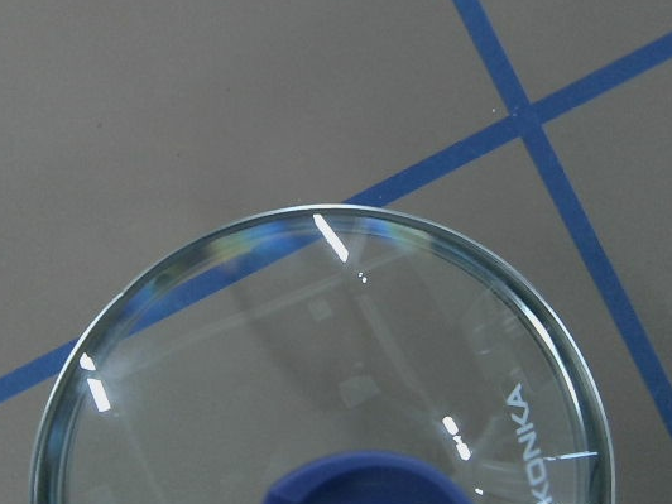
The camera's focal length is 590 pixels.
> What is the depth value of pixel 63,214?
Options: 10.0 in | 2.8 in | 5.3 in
10.0 in
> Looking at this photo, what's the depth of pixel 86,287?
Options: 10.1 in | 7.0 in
10.1 in
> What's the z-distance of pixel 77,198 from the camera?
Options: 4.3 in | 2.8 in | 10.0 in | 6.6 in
10.0 in
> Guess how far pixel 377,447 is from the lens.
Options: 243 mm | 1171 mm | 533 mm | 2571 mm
243 mm
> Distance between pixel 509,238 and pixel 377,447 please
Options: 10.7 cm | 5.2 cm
10.7 cm
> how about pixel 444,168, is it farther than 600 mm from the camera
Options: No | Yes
No
